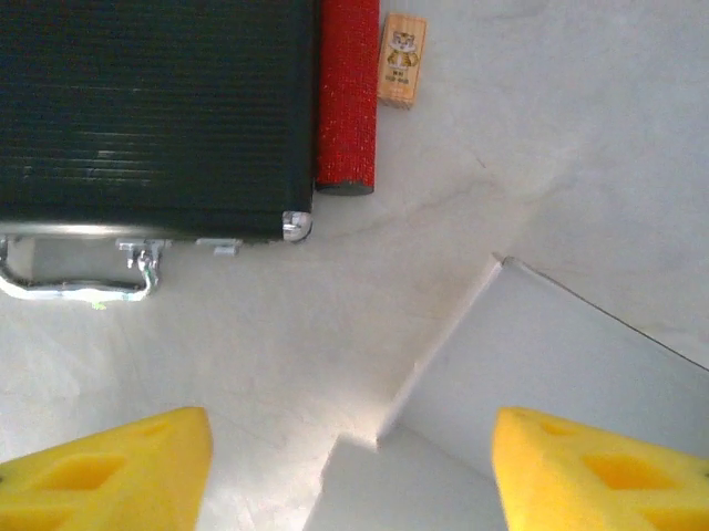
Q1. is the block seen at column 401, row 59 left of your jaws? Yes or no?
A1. No.

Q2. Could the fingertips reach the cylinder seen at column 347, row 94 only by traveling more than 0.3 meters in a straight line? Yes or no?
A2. No.

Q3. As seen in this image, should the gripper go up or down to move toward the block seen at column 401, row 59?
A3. up

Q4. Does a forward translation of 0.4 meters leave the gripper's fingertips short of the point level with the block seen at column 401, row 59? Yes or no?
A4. No.

